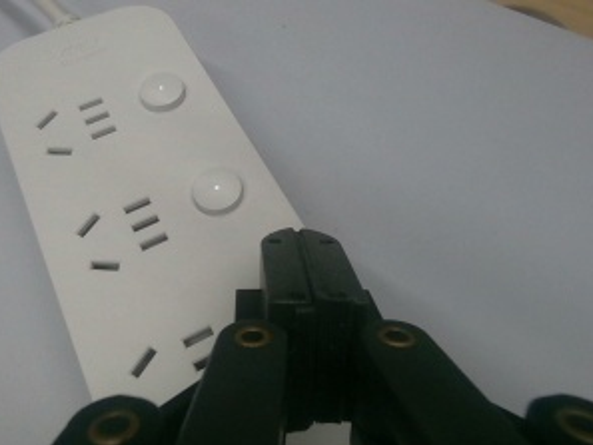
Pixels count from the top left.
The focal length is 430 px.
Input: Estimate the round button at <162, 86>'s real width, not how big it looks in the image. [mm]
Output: 14mm
